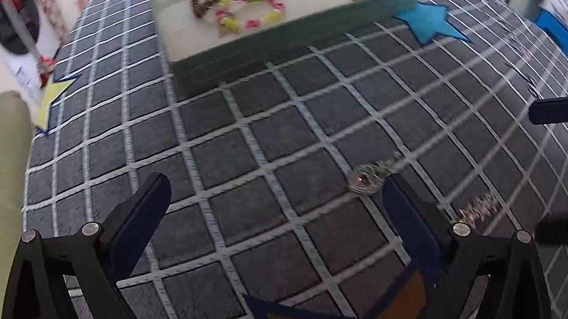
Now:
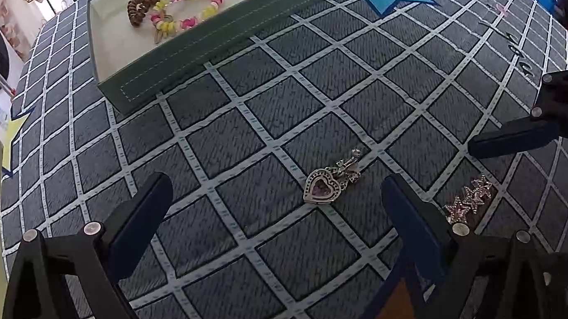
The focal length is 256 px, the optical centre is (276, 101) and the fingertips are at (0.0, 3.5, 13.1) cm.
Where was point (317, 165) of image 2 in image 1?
[361, 162]
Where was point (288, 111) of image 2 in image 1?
[339, 115]
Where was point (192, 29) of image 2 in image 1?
[259, 31]
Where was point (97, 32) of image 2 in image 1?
[157, 16]
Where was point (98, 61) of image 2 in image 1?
[166, 43]
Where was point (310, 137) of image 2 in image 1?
[357, 139]
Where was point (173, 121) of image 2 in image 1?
[236, 109]
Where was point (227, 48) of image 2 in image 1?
[287, 52]
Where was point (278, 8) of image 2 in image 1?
[334, 24]
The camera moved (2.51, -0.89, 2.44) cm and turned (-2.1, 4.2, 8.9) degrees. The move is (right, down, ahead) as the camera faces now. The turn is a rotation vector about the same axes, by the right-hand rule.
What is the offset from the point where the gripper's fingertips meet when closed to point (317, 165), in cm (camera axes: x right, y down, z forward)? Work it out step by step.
Same point in image 1: (361, 162)
Lens distortion: too large to triangulate
Depth ≈ 13.0 cm
Right of the camera ≈ 2.2 cm
Down from the camera ≈ 3.4 cm
From the fingertips = (right, down, depth) − fingertips = (2.2, 3.4, 13.0) − (0.0, 3.5, 13.1) = (2.2, -0.1, -0.1) cm
Would the fingertips close on that exact spot? maybe
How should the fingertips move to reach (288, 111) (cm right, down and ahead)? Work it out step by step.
Same point in image 1: (339, 115)
Lens distortion: too large to triangulate
Depth ≈ 15.4 cm
Right of the camera = (x − centre x) × depth ÷ focal length = (288 − 276) × 15.4 ÷ 256 = 0.7 cm
Down from the camera = (y − centre y) × depth ÷ focal length = (111 − 101) × 15.4 ÷ 256 = 0.6 cm
From the fingertips = (right, down, depth) − fingertips = (0.7, 0.6, 15.4) − (0.0, 3.5, 13.1) = (0.7, -2.9, 2.3) cm
Would the fingertips close on that exact spot? no
